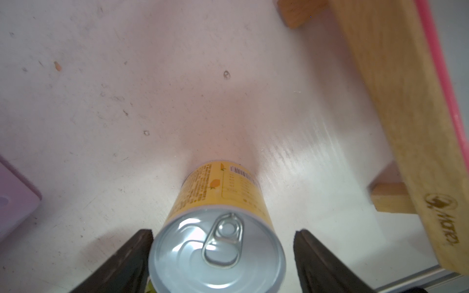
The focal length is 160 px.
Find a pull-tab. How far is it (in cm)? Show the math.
Position in the image: (223, 241)
Edge pixels: (207, 235), (241, 244)
Span in pixels = sqrt((241 - 207)**2 + (244 - 235)**2) = 35 px
Physical span ~ 1.9 cm
Depth = focal length * physical span / span in pixels = 160 * 1.9 / 35 = 8.7 cm
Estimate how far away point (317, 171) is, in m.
0.141
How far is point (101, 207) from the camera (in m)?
0.155
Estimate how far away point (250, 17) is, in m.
0.113
